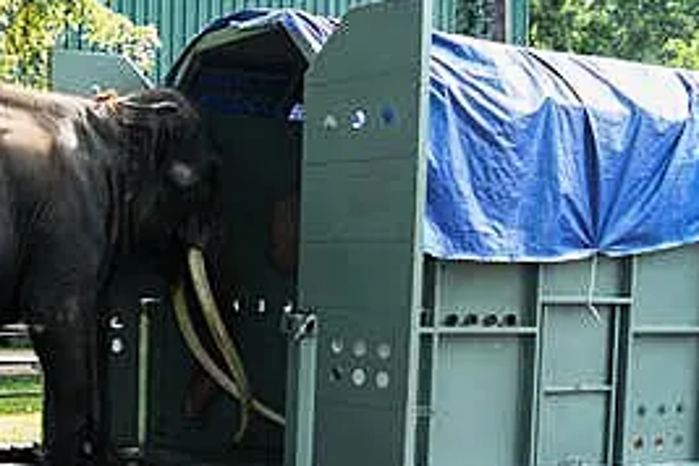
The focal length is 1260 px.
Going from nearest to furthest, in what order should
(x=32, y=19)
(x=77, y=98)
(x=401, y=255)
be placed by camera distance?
1. (x=401, y=255)
2. (x=77, y=98)
3. (x=32, y=19)

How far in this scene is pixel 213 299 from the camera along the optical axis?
903cm

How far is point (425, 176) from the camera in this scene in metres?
7.24

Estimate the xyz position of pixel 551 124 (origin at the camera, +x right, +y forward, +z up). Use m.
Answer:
(1.29, 8.62, 0.70)

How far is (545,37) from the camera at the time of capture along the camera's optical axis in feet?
111

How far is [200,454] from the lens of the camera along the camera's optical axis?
9.46 meters

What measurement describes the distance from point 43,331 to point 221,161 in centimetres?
208

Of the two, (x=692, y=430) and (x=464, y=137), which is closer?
(x=464, y=137)

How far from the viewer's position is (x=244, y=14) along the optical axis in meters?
8.68

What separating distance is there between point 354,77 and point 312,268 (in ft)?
3.84

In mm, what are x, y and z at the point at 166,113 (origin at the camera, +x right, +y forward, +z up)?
(-1260, 8675, 822)

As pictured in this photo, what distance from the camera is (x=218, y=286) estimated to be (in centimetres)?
955

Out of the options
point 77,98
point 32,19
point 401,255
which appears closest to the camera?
point 401,255

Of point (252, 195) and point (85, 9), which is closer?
point (252, 195)

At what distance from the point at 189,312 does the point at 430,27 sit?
310 cm

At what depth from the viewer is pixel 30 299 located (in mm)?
7803

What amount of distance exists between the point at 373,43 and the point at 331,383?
6.57 ft

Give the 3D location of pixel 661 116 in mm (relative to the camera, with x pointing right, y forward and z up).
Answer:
(2156, 9390, 800)

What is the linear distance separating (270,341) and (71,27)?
16.6 ft

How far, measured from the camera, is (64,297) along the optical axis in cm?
786

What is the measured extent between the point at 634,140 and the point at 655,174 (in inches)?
11.9

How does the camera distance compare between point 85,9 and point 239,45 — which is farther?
point 85,9

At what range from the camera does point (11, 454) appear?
9554mm
